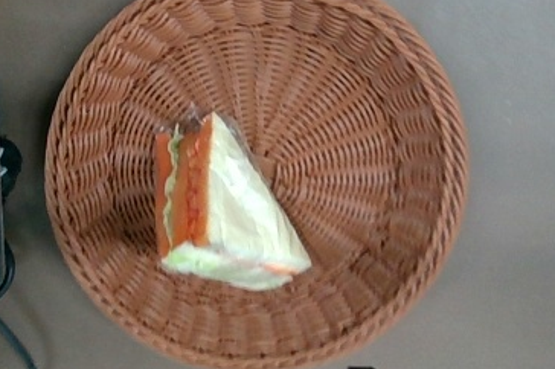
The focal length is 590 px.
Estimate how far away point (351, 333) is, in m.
0.438
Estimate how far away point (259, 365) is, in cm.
44.6
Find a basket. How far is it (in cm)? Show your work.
Position in the image: (369, 116)
Opposite edges: (44, 168), (467, 168)
Size in the image = 467 - 44 = 423 px
True size ~ 28.9 cm
Depth = focal length * true size / size in the image = 590 * 28.9 / 423 = 40.3 cm
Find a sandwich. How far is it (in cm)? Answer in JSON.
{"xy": [224, 211], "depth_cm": 36.2}
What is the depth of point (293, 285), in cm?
47.4
